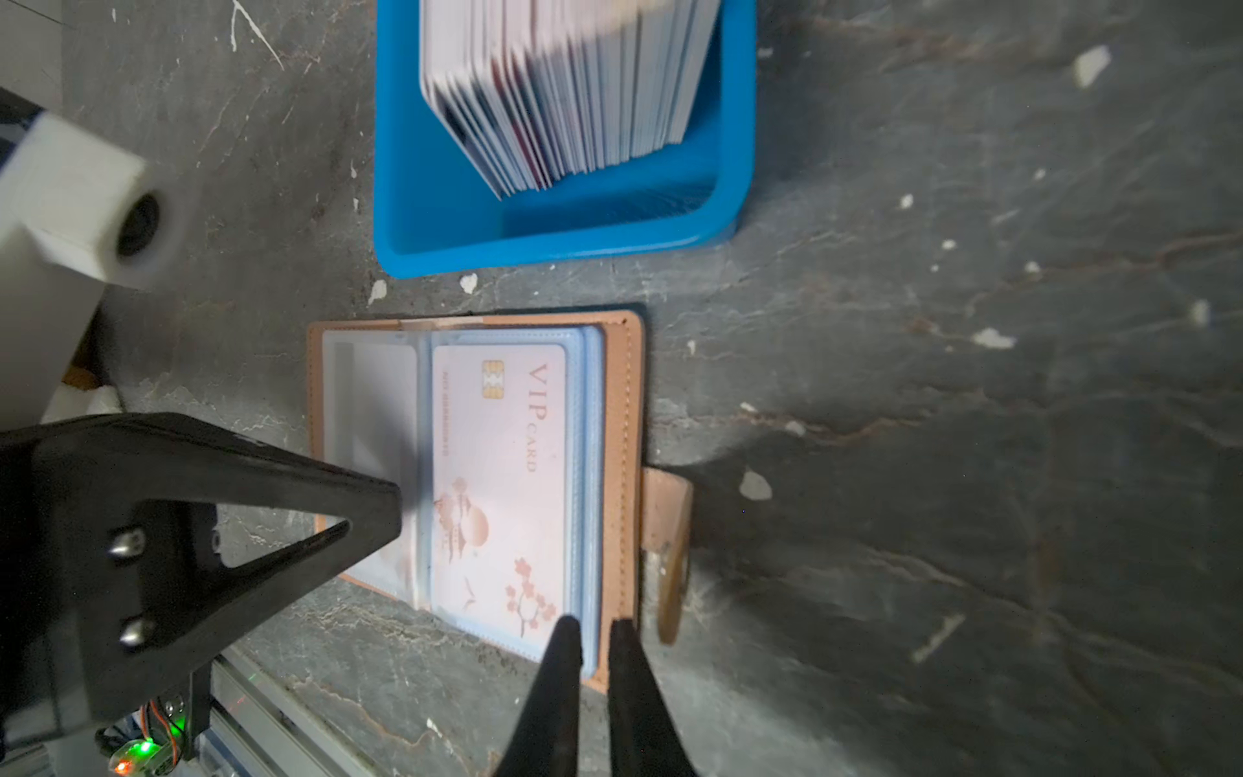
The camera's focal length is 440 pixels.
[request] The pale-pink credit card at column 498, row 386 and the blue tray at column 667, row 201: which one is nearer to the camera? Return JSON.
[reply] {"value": "blue tray"}
